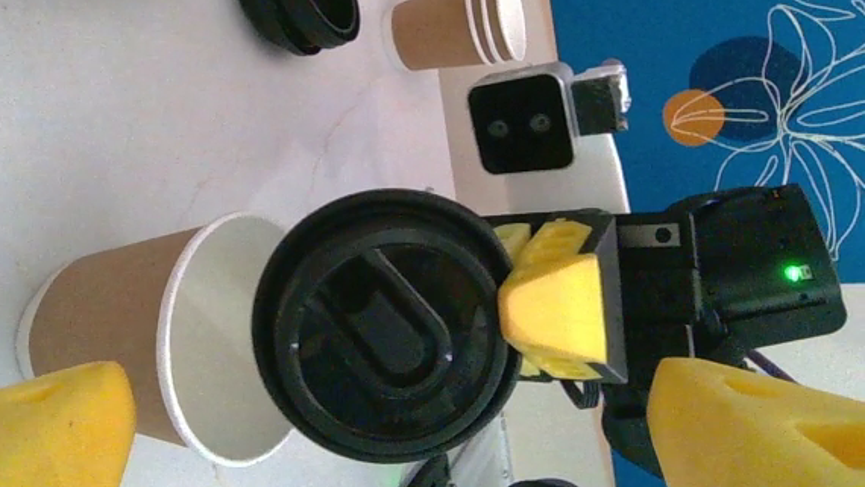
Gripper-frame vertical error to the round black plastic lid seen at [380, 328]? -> 4.8 centimeters down
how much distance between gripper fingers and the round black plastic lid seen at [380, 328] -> roughly 8.6 centimeters
